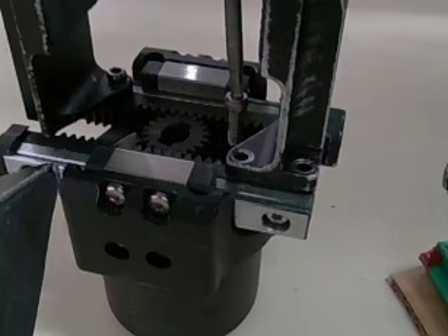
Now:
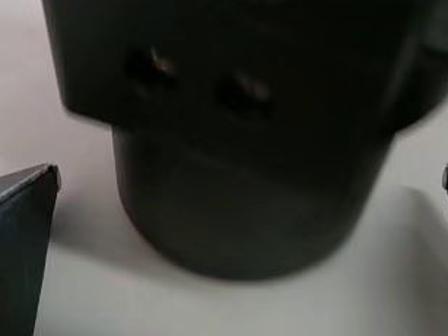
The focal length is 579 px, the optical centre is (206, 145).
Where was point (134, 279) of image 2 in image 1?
out of view
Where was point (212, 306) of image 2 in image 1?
out of view
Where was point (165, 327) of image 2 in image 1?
out of view
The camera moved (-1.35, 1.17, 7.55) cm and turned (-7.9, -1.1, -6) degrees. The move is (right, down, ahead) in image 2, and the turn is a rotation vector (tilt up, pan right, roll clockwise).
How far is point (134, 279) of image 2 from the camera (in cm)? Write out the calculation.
In image 1: out of view, so can't triangulate
Depth by eye: about 9.7 cm
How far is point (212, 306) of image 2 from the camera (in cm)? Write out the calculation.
In image 1: out of view, so can't triangulate
Depth by eye: about 9.4 cm
